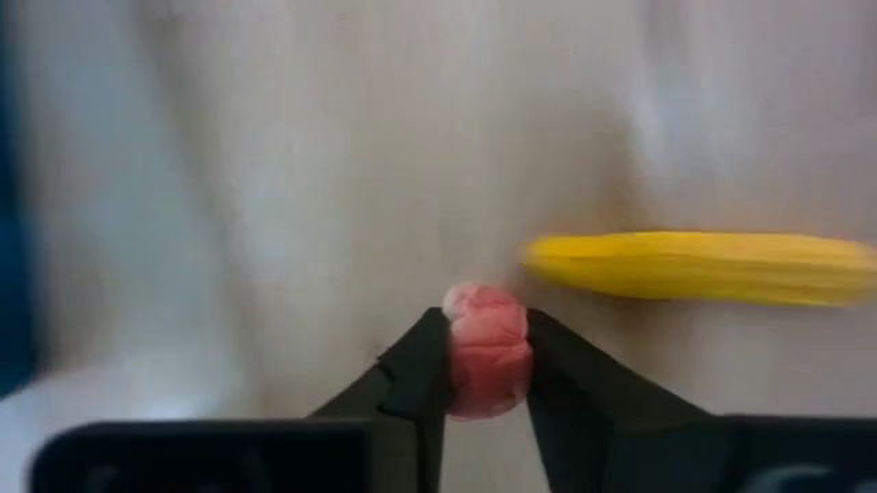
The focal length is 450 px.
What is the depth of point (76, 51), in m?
0.131
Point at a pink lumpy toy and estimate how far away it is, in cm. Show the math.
Position in the image: (491, 355)
Edges: (484, 285), (493, 415)
Size in pixels = sqrt((493 - 484)^2 + (415 - 285)^2) = 130 px
Real size: about 2.7 cm
Distance from the camera = focal length * real size / size in pixels = 450 * 2.7 / 130 = 9.3 cm
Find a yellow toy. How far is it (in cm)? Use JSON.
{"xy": [789, 269], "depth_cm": 8.5}
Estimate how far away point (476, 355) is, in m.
0.088
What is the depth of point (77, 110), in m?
0.134
